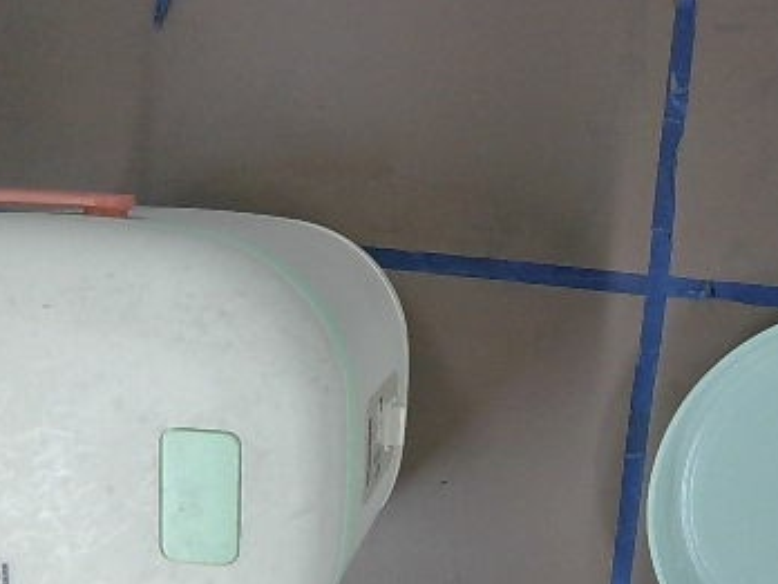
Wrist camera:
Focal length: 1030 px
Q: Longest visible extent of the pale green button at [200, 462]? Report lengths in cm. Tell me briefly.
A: Around 4.5 cm, longest side.
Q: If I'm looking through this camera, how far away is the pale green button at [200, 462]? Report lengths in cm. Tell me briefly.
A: Close to 33.5 cm.
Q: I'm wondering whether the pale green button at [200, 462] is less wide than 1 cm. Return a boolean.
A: False
